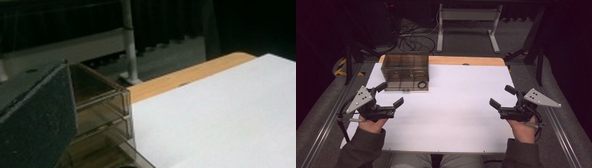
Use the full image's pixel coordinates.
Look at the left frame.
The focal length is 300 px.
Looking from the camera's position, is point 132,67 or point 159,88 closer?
point 159,88

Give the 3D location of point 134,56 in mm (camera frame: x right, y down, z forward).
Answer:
(-80, -174, 1922)

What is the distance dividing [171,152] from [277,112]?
7.81 inches

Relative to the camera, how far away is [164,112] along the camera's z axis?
0.500 m

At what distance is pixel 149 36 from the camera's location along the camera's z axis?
2459 mm

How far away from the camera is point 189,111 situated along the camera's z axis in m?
0.497

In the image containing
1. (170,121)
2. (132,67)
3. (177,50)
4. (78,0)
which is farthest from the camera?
(177,50)

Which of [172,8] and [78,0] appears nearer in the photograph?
[78,0]

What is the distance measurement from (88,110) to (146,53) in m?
2.160

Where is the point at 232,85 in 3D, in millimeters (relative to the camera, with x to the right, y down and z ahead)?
(168, 3, 580)

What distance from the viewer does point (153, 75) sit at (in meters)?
2.054

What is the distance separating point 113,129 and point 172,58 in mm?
2002

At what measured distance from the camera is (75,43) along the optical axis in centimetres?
174.3

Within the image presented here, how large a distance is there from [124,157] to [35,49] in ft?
4.656

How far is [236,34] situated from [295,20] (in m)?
0.340

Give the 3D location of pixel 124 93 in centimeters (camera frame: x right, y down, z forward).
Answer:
(-2.6, 1.1, 35.4)

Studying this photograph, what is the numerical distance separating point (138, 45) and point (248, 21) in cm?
131.6

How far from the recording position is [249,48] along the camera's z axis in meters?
1.230

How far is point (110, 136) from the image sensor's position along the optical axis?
0.356 meters

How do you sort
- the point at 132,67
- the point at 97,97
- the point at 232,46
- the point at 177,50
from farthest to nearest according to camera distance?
the point at 177,50, the point at 132,67, the point at 232,46, the point at 97,97

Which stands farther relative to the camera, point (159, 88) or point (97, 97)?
point (159, 88)

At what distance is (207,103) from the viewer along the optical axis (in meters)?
0.519

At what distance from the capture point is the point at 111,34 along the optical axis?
1.838 metres
